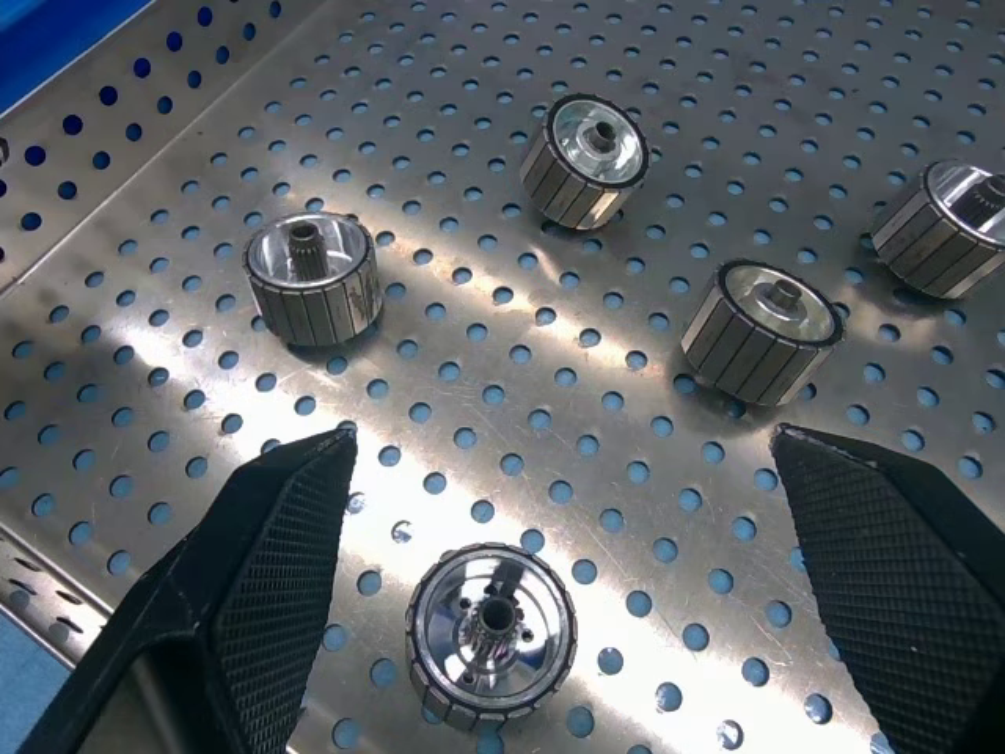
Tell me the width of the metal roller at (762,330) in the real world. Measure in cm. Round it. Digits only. 4
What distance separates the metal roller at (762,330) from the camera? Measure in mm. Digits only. 166
